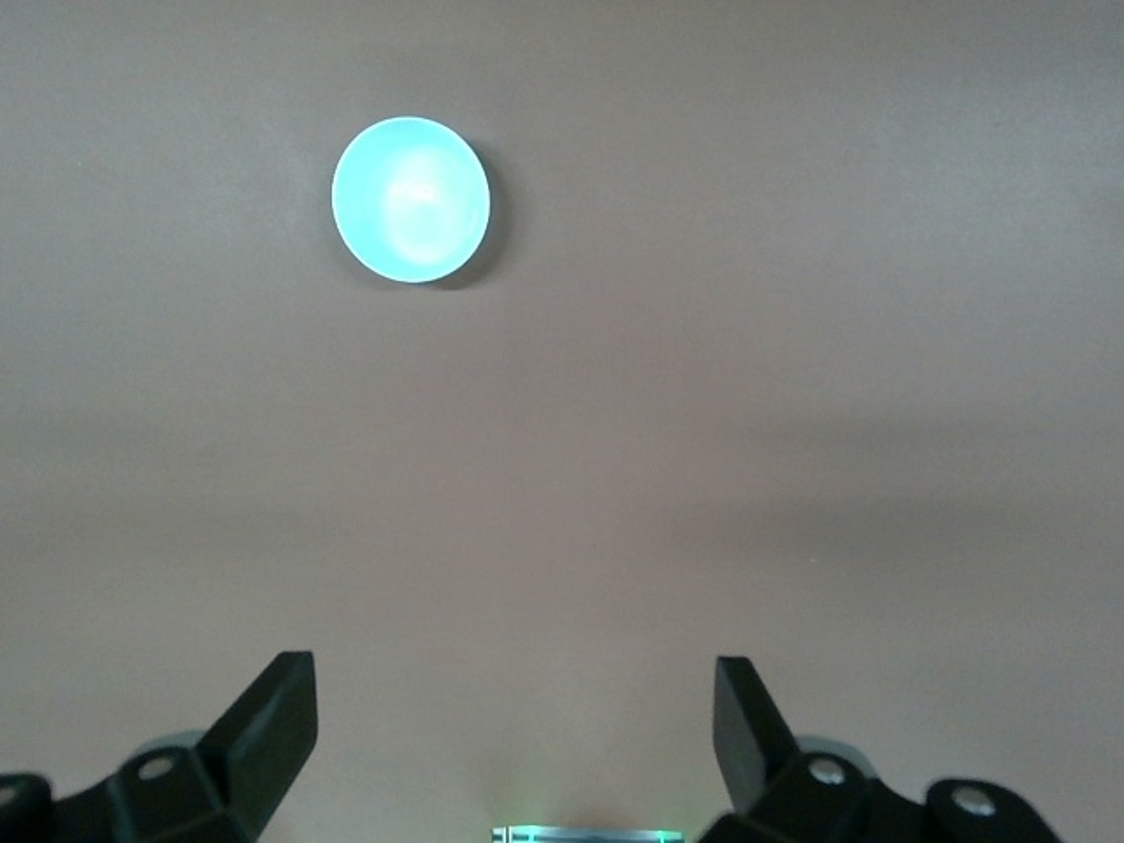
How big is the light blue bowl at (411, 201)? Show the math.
True span ~ 12.2 cm
Edge pixels: (410, 116), (410, 281)
Span in the image = 281 - 116 = 165 px
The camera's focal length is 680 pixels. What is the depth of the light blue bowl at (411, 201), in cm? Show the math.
Distance from the camera = focal length * true span / span in the image = 680 * 12.2 / 165 = 50.3 cm
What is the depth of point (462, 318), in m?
0.57
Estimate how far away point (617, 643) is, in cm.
63.9
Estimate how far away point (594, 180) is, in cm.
54.6
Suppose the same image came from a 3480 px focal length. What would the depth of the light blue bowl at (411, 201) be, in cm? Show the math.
Distance from the camera = focal length * true span / span in the image = 3480 * 12.2 / 165 = 257.3 cm
